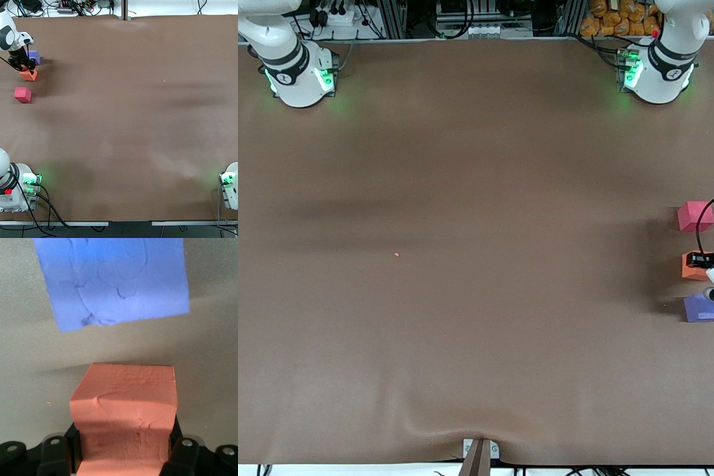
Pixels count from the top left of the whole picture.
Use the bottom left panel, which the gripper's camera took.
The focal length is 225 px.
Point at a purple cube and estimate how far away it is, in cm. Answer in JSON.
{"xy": [108, 261], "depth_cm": 9.3}
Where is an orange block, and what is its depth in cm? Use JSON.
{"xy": [126, 400], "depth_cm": 12.3}
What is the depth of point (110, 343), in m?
0.17
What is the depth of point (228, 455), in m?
0.10
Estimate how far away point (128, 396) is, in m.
0.13
